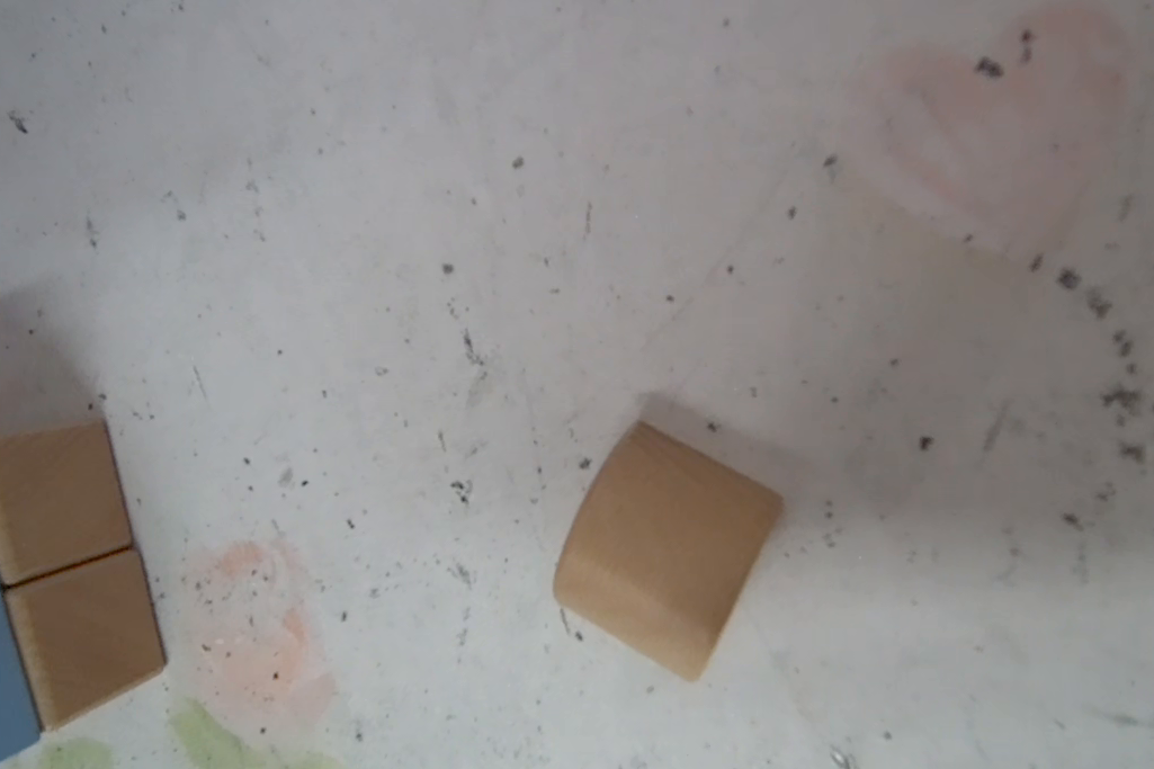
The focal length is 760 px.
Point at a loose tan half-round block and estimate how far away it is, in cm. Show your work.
Location: (662, 547)
Edges: (617, 637), (709, 455)
Size in the image = √((709 − 617)² + (637 − 455)²) = 204 px
Actual size ≈ 3.3 cm
Depth = focal length × actual size ÷ size in the image = 760 × 3.3 ÷ 204 = 12.3 cm
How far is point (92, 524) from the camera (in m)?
0.17
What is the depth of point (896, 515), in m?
0.12
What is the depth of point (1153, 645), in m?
0.12
